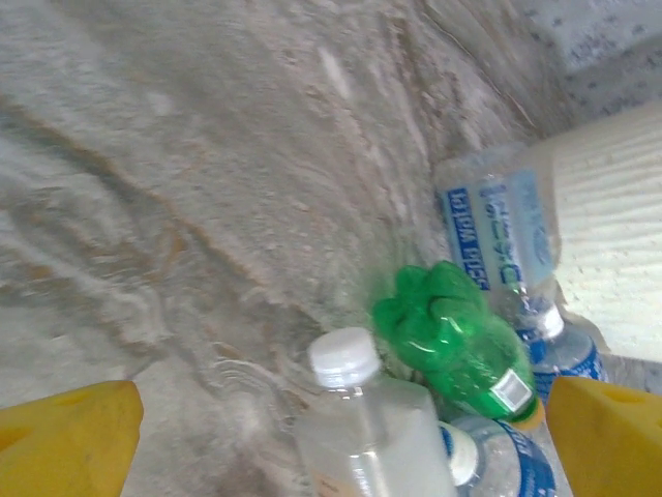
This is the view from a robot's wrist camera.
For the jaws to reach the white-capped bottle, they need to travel 10 millimeters to the right, 70 millimeters down and 59 millimeters forward.
